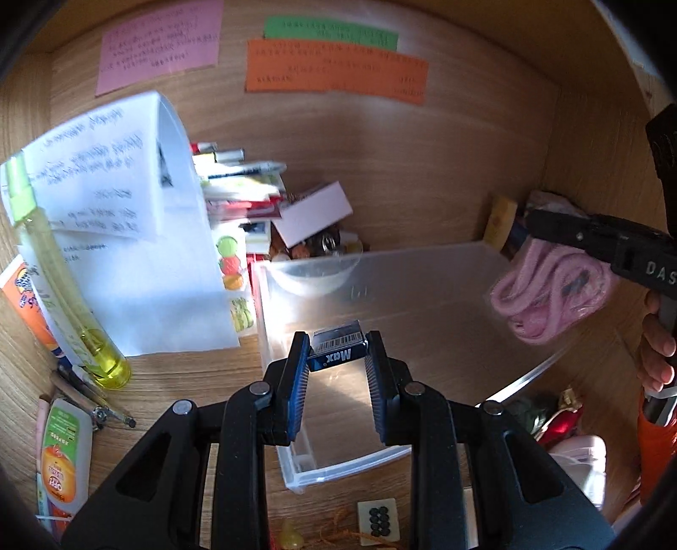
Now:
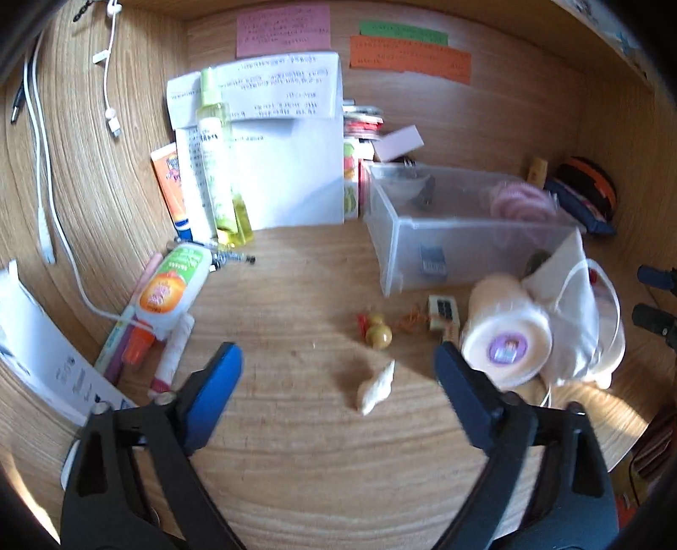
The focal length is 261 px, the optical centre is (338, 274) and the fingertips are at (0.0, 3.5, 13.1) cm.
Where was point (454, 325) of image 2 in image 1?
[392, 544]
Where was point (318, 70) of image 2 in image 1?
[128, 139]
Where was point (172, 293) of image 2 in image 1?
[65, 478]
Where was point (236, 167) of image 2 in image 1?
[84, 290]
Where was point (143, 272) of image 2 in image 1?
[36, 427]
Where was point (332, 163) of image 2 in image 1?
[204, 273]
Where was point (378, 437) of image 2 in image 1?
out of view
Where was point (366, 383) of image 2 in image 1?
out of view
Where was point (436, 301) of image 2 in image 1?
[367, 510]
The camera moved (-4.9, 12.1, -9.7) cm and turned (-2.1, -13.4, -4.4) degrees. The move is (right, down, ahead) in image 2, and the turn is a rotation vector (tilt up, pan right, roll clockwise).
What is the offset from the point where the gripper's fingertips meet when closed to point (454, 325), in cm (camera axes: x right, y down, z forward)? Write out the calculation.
In image 1: (392, 544)
Lens distortion: too large to triangulate
Depth ≈ 18.4 cm
Right of the camera ≈ 9.0 cm
Down from the camera ≈ 4.0 cm
From the fingertips = (right, down, depth) − fingertips = (9.0, 4.0, 18.4) − (0.0, 3.5, 13.1) = (9.0, 0.5, 5.3) cm
Between the fingers? no
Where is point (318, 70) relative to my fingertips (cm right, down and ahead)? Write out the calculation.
In image 1: (128, 139)
Lens distortion: too large to triangulate
Depth ≈ 18.4 cm
Right of the camera ≈ -1.8 cm
Down from the camera ≈ -18.8 cm
From the fingertips = (right, down, depth) − fingertips = (-1.8, -18.8, 18.4) − (0.0, 3.5, 13.1) = (-1.8, -22.3, 5.3) cm
Between the fingers? no
